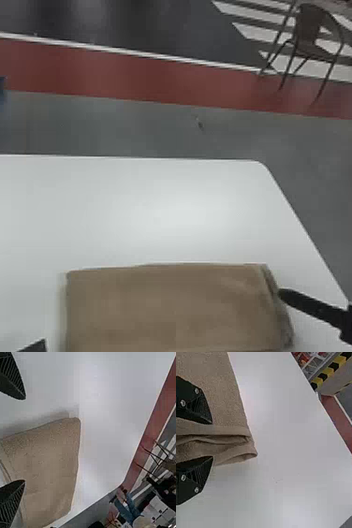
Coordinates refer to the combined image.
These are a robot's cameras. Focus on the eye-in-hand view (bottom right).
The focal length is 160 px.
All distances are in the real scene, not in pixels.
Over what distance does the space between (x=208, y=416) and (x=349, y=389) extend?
14.882 feet

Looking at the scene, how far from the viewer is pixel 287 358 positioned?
0.568 meters

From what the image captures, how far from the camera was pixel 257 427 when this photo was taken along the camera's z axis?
1.054 feet

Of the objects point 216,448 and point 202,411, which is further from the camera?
point 216,448

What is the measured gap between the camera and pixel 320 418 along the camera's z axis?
487 millimetres

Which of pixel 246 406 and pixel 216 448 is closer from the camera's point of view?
pixel 216 448

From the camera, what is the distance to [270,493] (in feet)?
0.868

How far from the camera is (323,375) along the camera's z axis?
86.93 inches

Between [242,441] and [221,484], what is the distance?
0.069 meters

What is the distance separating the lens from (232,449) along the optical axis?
0.780 feet

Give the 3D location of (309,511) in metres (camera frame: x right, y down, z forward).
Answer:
(0.084, 0.132, 0.290)

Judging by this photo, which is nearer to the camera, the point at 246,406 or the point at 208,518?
the point at 208,518

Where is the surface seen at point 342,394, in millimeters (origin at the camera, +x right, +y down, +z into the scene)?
(1726, -988, 3421)

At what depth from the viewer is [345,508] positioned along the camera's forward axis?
0.346 m

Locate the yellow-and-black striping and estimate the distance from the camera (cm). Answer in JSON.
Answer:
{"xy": [331, 368], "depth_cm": 210.3}

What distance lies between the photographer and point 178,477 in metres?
0.134

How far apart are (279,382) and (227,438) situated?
0.938 feet

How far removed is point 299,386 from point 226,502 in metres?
0.427
